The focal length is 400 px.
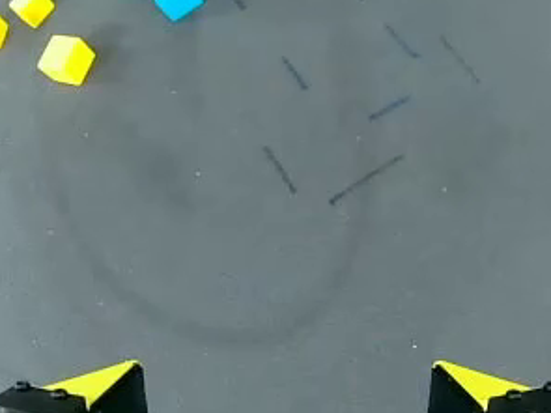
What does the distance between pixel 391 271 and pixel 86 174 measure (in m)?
0.224

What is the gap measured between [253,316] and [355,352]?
0.067 meters

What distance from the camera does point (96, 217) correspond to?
0.262m

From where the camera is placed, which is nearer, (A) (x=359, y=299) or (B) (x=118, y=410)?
(B) (x=118, y=410)

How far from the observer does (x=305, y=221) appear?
246 mm

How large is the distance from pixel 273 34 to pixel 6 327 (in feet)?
1.017

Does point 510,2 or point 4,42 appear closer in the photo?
point 510,2

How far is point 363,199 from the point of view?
0.245m

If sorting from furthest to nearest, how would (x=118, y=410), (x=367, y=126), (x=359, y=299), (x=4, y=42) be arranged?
(x=4, y=42) > (x=367, y=126) > (x=359, y=299) > (x=118, y=410)

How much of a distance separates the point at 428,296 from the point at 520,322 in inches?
2.79

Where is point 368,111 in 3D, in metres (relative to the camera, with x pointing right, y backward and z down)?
(0.062, -0.256, -0.065)

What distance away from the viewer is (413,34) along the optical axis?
10.44 inches

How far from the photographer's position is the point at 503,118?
246mm

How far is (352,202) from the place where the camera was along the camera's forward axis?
0.806 ft

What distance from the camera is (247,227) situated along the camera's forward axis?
24.9 centimetres

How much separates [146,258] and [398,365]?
17.7 centimetres

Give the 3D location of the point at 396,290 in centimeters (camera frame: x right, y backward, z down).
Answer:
(7.5, -23.2, 5.2)

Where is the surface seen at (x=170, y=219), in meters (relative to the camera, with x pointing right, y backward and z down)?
(-0.069, -0.256, 0.008)

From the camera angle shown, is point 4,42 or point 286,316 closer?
point 286,316

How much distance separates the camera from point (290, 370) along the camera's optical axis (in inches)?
9.02

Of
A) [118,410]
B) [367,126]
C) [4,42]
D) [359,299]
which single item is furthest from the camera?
[4,42]

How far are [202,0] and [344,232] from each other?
217 millimetres

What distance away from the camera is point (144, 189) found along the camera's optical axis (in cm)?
26.2
